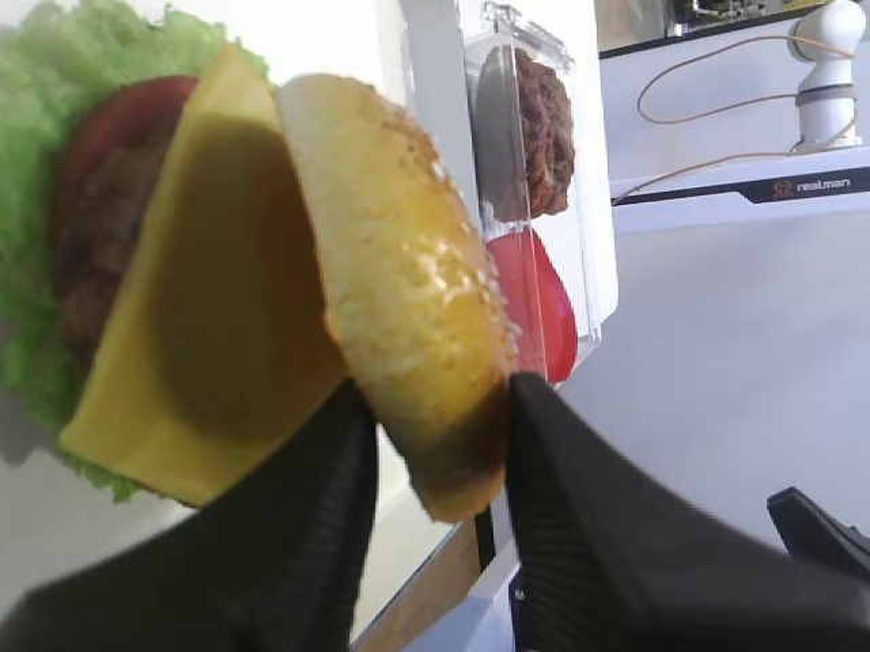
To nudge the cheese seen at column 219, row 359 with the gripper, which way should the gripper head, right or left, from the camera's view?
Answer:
left
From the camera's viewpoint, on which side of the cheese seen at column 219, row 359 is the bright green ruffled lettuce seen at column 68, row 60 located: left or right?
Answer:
left
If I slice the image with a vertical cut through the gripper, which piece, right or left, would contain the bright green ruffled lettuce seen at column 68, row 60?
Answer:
left
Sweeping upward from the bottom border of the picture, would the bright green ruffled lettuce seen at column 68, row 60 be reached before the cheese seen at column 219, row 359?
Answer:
no
